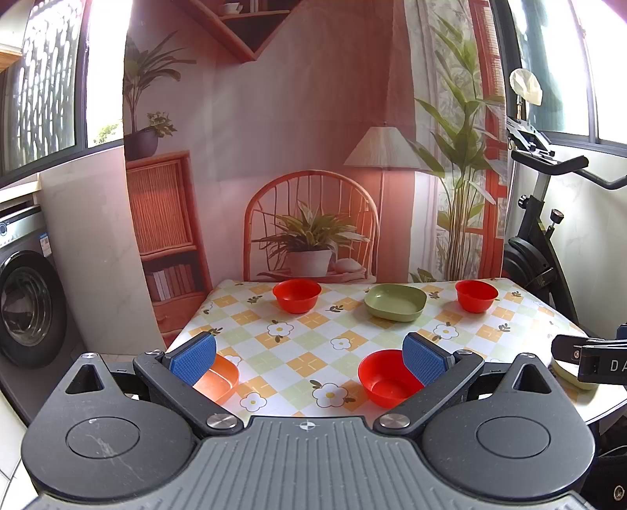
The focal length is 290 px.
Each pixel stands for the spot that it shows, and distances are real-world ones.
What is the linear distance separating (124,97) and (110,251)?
0.681m

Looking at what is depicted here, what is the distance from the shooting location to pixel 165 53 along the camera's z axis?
533mm

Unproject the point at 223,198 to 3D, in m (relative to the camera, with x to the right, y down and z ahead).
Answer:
(-0.223, -0.181, 0.746)

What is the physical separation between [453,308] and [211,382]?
21.62 inches

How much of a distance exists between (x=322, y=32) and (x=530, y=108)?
47.13 inches

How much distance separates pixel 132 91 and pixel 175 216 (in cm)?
37.6

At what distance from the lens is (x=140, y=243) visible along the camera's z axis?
740 millimetres

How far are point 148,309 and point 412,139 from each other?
1.191 m

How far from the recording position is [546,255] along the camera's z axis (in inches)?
29.61

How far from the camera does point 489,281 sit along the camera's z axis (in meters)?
0.753

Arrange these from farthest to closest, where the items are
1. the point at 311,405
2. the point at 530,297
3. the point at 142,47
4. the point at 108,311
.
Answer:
the point at 108,311 → the point at 530,297 → the point at 142,47 → the point at 311,405

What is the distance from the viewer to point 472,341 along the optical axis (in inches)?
20.25

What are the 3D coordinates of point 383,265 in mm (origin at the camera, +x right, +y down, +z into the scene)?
(236, -4, 890)

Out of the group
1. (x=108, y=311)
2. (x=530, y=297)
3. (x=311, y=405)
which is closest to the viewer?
(x=311, y=405)

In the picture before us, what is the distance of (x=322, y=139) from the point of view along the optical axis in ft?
2.321

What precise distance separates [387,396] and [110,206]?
1.138 m

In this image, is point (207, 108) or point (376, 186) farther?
point (376, 186)

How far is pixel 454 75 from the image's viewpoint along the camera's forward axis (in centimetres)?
65.5

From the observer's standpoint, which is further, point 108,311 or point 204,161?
point 108,311

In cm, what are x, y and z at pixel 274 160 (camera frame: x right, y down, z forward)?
(-8.3, -27.2, 71.8)

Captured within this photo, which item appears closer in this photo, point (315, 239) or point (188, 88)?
point (188, 88)

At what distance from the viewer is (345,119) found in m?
0.689

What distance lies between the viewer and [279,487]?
41 millimetres
